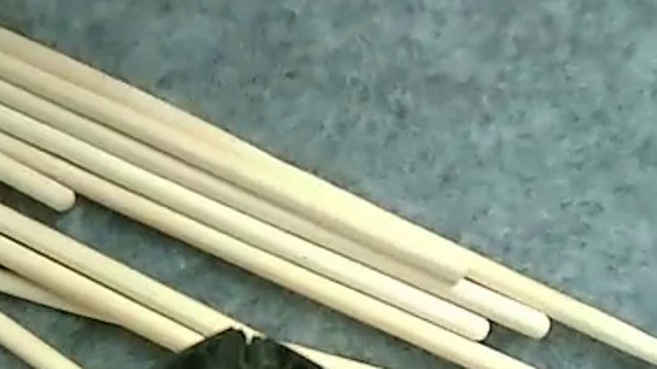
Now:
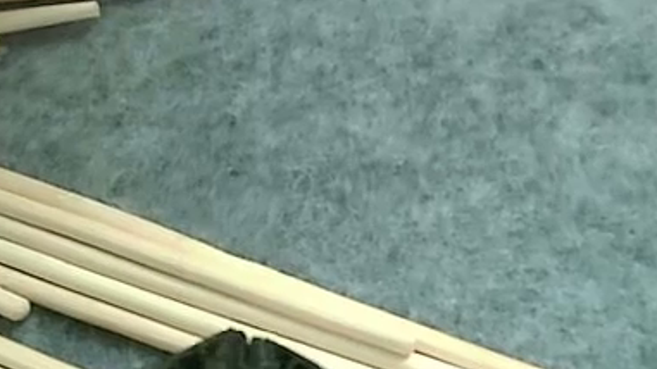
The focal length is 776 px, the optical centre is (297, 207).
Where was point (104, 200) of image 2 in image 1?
[152, 91]
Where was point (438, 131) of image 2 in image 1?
[508, 49]
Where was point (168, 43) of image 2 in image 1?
out of view
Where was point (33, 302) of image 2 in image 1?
[78, 193]
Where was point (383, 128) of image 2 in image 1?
[451, 39]
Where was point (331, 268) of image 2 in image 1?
[384, 183]
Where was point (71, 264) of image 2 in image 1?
[117, 157]
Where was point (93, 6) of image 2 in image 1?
out of view
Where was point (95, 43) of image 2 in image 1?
out of view
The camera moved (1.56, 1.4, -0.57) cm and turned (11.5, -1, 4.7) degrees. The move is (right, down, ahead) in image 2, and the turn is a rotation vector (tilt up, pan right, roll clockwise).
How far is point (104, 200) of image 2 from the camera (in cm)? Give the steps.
In image 1: (152, 91)
Lens distortion: small
Without the rotation = (152, 91) rotated by (-11.5, 1, -4.7) degrees = (165, 259)
Parallax in x = 165 − 104 = 61 px
Pixels from centre = 165 − 297 = -132 px
Depth = (focal length × move right − pixels from centre × move ahead) ÷ parallax = (776 × 1.56 − (-132) × (-0.57)) ÷ 61 = (1210.56 − 75.24) ÷ 61 = 1135.32 ÷ 61 = 18.6 cm
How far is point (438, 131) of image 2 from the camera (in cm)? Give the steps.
In image 1: (508, 49)
Lens distortion: small
Without the rotation = (508, 49) rotated by (-11.5, 1, -4.7) degrees = (511, 189)
Parallax in x = 511 − 438 = 73 px
Pixels from centre = 511 − 297 = 214 px
Depth = (focal length × move right − pixels from centre × move ahead) ÷ parallax = (776 × 1.56 − 214 × (-0.57)) ÷ 73 = (1210.56 − (-121.98)) ÷ 73 = 1332.54 ÷ 73 = 18.3 cm
